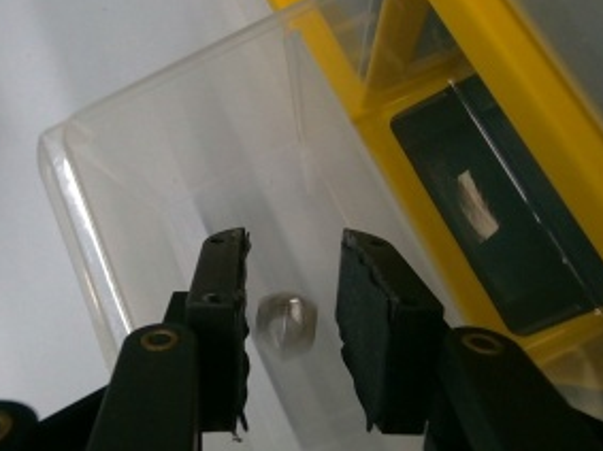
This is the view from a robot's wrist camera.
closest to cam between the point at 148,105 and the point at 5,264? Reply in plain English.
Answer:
The closer one is the point at 148,105.
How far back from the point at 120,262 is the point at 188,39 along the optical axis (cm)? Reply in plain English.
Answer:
The point at 188,39 is farther by 11.9 cm.
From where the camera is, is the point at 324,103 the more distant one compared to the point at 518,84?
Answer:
yes
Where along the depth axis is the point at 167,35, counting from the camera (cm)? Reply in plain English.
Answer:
The point at 167,35 sits about 24.2 cm away.
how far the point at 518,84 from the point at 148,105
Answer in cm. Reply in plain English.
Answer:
Around 9.3 cm, point to point.
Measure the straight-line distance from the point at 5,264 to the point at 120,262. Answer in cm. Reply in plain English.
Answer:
My estimate is 13.3 cm.
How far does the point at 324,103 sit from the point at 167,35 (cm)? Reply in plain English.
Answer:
That's roughly 15.7 cm.
